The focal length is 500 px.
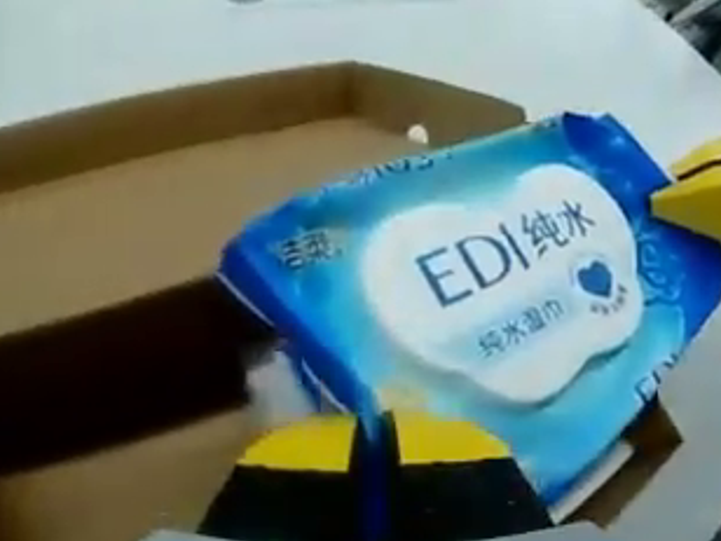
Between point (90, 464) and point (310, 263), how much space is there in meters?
0.169

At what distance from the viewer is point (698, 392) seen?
11.51 inches

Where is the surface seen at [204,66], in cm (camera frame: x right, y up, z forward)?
(-12.7, 15.9, 35.9)

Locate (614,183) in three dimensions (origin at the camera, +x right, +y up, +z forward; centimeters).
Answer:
(10.3, 3.2, 17.9)

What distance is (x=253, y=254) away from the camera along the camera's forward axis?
0.426 feet

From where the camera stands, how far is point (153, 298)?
0.169 meters

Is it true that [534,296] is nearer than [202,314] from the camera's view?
Yes

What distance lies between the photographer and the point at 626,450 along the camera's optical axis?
19.3 cm

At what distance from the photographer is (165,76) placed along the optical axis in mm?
345

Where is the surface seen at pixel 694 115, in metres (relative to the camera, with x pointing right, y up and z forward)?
(0.420, 0.178, 0.496)

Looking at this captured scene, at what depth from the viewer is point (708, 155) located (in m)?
0.166

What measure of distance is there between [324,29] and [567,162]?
0.319 m

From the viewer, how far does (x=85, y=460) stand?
0.664 ft

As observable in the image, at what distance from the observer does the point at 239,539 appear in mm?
70

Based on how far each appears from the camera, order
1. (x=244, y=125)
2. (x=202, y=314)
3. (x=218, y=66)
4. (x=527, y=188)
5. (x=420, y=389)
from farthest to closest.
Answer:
(x=218, y=66), (x=244, y=125), (x=202, y=314), (x=527, y=188), (x=420, y=389)

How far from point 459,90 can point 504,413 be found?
18.7cm

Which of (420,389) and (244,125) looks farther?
(244,125)

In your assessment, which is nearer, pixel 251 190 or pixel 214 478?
pixel 214 478

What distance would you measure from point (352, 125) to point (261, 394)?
18.7 cm

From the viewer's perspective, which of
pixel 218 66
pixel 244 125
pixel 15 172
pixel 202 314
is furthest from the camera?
pixel 218 66

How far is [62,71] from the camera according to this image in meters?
0.327

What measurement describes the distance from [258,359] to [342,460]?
145mm

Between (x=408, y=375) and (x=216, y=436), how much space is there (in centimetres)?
14.1
